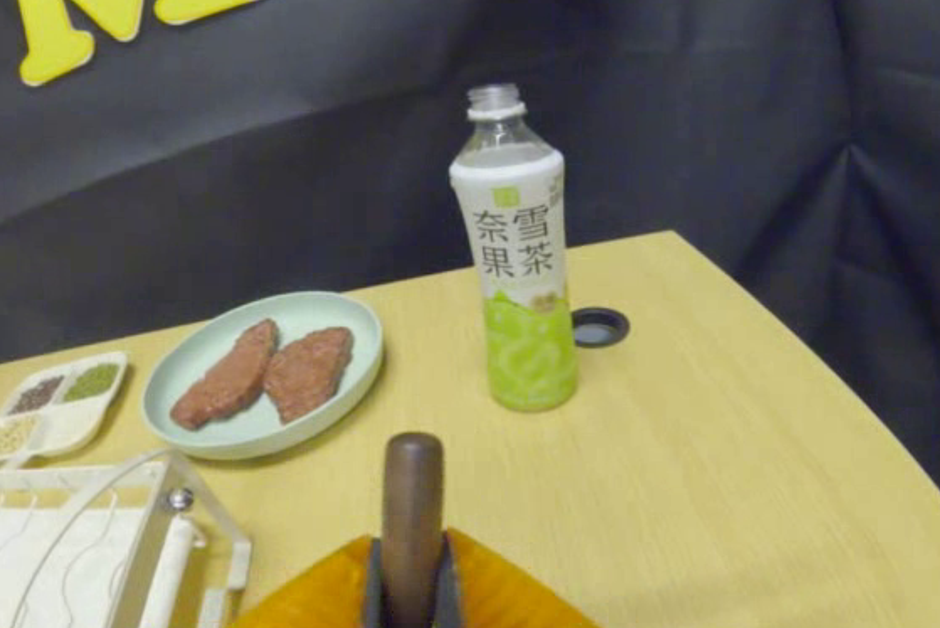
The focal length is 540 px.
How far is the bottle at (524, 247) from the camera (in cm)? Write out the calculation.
Real size ≈ 4.8 cm
Edges: (471, 251), (565, 245)
Size in the image = √((565 − 471)² + (251 − 245)²) = 94 px
Distance from the camera = focal length × real size ÷ size in the image = 540 × 4.8 ÷ 94 = 27.6 cm
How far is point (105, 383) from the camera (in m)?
0.456
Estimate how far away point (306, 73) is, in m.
0.503
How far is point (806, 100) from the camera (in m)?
0.496
